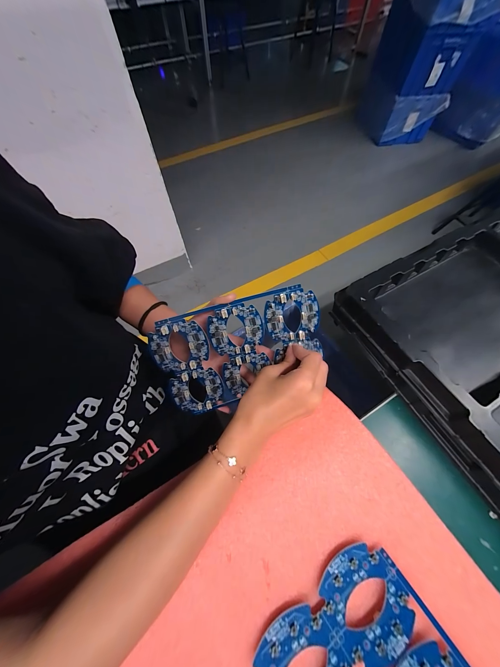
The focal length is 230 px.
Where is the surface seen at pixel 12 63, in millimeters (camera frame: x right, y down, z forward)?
(-543, -615, 544)

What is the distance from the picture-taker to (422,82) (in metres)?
1.53

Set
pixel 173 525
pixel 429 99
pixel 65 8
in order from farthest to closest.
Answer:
pixel 429 99
pixel 65 8
pixel 173 525

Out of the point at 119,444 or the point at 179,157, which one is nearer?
the point at 119,444

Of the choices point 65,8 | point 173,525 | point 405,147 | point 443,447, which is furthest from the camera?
point 405,147

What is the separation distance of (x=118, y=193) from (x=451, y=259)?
1.03 meters

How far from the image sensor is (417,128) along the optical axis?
69.76 inches

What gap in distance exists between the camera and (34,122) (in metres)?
0.63

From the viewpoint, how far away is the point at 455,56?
1407mm

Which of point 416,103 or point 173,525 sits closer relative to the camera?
point 173,525

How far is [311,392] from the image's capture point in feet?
0.70

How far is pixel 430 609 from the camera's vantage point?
0.565 ft

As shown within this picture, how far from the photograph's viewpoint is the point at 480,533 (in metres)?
0.21

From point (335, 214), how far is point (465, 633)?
2408 mm

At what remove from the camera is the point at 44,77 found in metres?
0.58

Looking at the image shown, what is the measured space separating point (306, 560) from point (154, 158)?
3.557ft

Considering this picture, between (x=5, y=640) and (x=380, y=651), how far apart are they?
252mm

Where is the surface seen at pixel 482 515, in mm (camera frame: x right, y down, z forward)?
(229, 180, 215)

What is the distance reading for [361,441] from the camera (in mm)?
233

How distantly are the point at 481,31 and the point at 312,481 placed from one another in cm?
246.7

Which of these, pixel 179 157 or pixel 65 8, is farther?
pixel 179 157

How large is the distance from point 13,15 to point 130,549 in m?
0.98

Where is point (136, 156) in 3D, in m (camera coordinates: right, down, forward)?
(-0.377, -0.584, 0.775)
